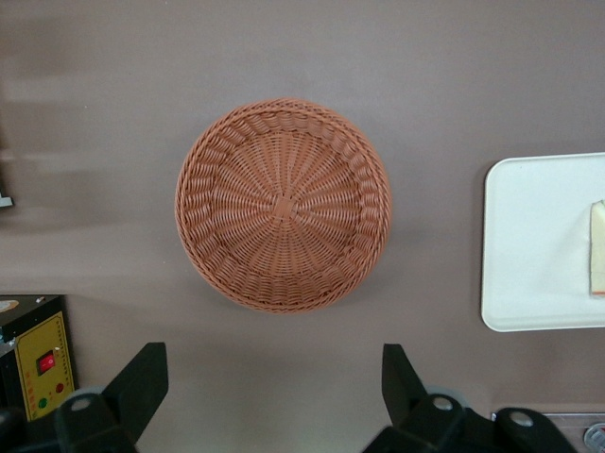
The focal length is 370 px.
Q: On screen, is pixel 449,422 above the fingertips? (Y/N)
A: N
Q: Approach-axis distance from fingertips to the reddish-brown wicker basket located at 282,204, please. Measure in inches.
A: about 15.1 inches
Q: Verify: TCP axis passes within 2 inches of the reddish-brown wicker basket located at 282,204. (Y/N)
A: Y
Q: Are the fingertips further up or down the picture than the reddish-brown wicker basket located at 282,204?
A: down
